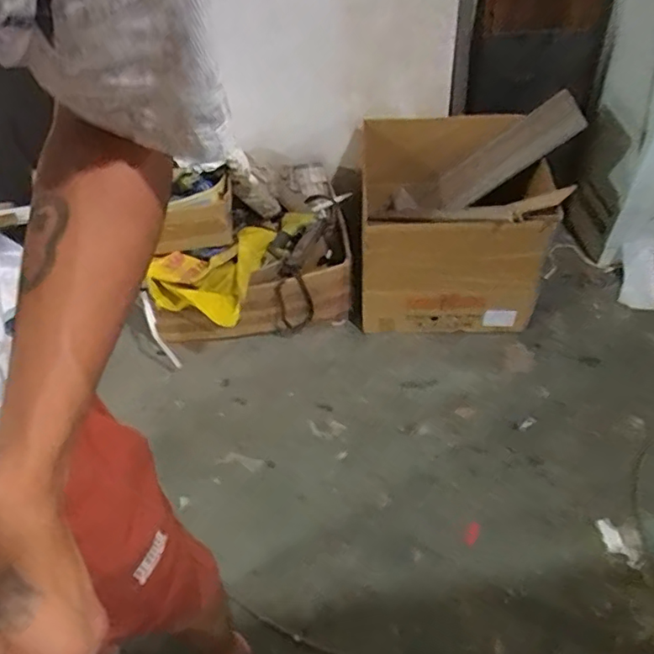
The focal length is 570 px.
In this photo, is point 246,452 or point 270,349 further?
point 270,349

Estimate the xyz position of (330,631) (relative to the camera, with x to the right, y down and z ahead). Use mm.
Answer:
(7, 580, 1084)

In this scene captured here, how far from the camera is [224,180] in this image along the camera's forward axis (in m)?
1.275

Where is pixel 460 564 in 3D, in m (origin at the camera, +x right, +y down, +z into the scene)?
(0.270, 0.482, 1.154)

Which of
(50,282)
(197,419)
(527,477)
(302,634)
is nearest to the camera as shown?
(50,282)

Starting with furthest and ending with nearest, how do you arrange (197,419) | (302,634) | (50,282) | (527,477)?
(197,419)
(527,477)
(302,634)
(50,282)

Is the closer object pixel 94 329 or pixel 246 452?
pixel 94 329

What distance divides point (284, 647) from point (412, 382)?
2.090 feet

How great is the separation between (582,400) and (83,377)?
1.281 meters

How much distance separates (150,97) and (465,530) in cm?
112.5

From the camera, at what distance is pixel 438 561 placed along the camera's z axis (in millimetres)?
1163

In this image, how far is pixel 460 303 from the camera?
1.385 meters

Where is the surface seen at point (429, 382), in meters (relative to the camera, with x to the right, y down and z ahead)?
(0.247, 0.135, 1.376)

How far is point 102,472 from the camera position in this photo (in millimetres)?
422

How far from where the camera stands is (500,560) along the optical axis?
115.0cm

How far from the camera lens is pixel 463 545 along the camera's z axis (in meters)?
1.179

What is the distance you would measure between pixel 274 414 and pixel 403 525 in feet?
1.291

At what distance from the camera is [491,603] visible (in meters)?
1.101

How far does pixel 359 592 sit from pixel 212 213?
0.859 meters

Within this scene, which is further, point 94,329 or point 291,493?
point 291,493

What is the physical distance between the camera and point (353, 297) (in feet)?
4.801

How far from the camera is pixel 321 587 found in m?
1.139

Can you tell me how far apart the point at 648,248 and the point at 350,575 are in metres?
1.179
